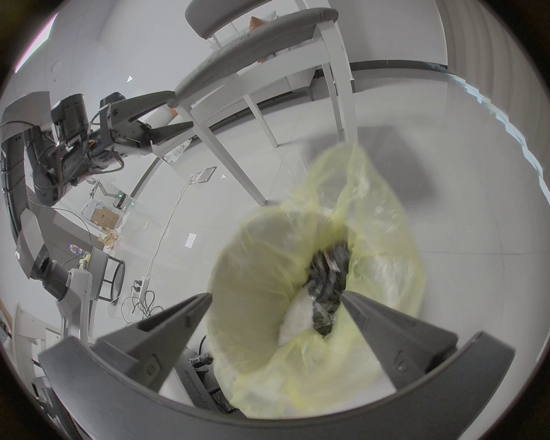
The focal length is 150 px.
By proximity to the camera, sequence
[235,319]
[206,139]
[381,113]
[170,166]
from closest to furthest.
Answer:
[235,319] < [206,139] < [381,113] < [170,166]

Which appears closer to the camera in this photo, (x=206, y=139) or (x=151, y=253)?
(x=206, y=139)

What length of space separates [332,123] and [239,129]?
0.84 metres

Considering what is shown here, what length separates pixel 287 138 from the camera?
0.74 m

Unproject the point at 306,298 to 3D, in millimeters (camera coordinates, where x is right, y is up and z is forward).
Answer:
(57, -141, 244)

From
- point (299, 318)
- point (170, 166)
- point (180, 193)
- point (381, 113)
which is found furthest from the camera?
point (170, 166)

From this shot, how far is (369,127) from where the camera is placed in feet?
1.72

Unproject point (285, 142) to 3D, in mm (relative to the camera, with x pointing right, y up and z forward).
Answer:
(60, 408, 724)

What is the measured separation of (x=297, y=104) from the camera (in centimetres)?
93.6

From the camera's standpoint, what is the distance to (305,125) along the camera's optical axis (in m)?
0.74

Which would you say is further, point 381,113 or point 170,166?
point 170,166

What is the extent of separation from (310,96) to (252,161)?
679 mm

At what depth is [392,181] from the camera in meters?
0.38

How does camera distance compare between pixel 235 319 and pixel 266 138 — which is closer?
pixel 235 319

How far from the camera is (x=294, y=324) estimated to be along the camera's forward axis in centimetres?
23.3

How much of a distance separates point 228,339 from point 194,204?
2.756 feet

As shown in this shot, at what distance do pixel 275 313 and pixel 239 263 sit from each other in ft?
0.40

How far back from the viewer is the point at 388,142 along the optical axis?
1.457 feet

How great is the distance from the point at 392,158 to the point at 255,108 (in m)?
0.59

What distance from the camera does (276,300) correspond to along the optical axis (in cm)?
24.6

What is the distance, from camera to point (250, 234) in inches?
8.12

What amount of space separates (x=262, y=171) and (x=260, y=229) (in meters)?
0.53

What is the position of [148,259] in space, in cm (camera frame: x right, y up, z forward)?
(-87.5, -27.0, 82.6)
